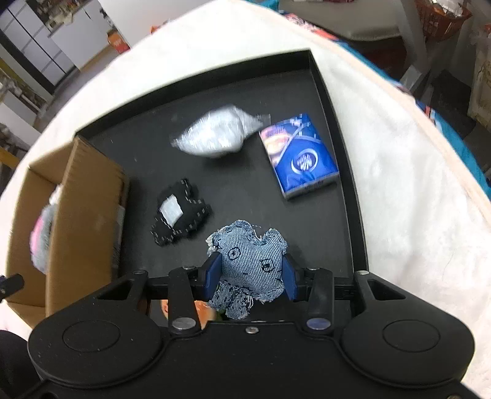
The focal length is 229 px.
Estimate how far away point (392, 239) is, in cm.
16.0
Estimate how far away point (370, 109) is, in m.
0.198
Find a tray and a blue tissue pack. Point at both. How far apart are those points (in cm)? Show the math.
Tray: at (331, 123), depth ~ 19.3 cm
Blue tissue pack: at (299, 154), depth ~ 18.7 cm
Gap across the image ~ 4.6 cm
Depth gap = 19.3 - 18.7 = 0.6 cm
Total distance = sqrt(gap across the image**2 + depth gap**2) = sqrt(4.6**2 + 0.6**2) = 4.6 cm
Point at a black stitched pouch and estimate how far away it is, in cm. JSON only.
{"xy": [179, 211], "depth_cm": 20.3}
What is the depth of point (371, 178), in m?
0.183
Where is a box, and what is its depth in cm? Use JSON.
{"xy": [86, 200], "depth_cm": 17.9}
